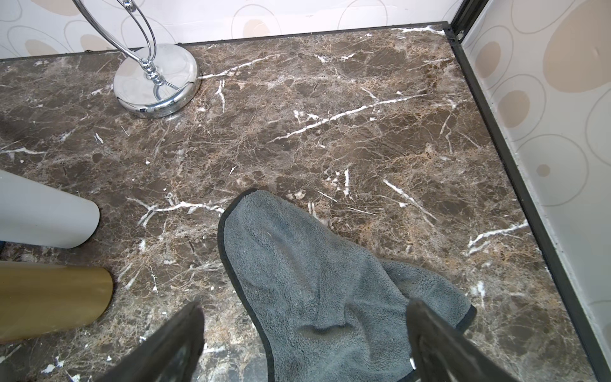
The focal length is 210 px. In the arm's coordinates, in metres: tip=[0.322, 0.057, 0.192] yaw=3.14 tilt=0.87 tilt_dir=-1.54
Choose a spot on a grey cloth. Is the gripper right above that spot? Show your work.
Grey cloth: pixel (325, 300)
Spot straight below the gripper: (310, 297)
Error right in the picture: about 0.017 m
Error up in the picture: about -0.002 m
Picture right, in the arm's axes = (cos(yaw), sin(yaw)) = (cos(3.14), sin(3.14)) = (-1.000, 0.002)
Picture up, in the arm's axes = (-sin(yaw), cos(yaw)) = (-0.002, -1.000)
Move = error right * picture right + error up * picture up = 0.017 * (-1.000, 0.002) + (-0.002) * (-0.002, -1.000) = (-0.017, 0.002) m
Target = tip + move = (0.322, 0.057) + (-0.017, 0.002) = (0.305, 0.059) m
Distance to move = sqrt((-0.017)^2 + 0.002^2) = 0.017 m
Lined up (within 0.02 m)? 0.017 < 0.02, so yes
